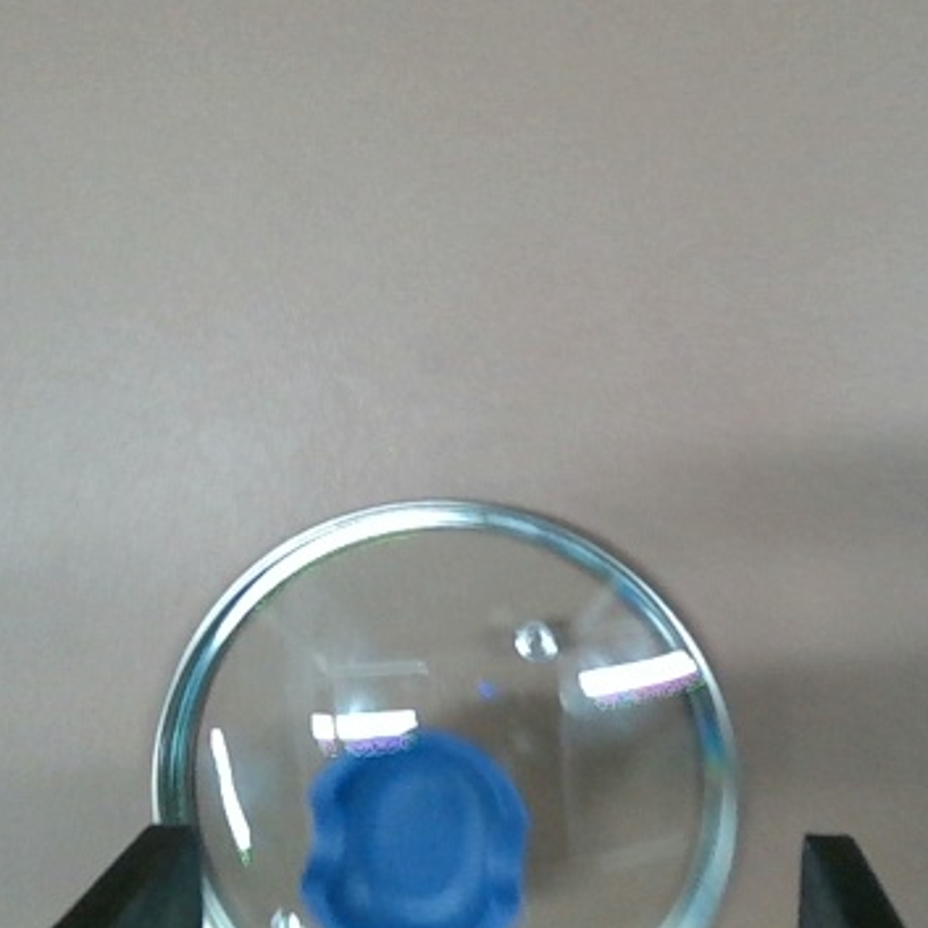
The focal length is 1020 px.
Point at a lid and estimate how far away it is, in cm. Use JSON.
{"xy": [442, 750], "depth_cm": 24.5}
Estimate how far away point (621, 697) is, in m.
0.299
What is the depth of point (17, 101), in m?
0.300
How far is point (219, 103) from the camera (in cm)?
29.9
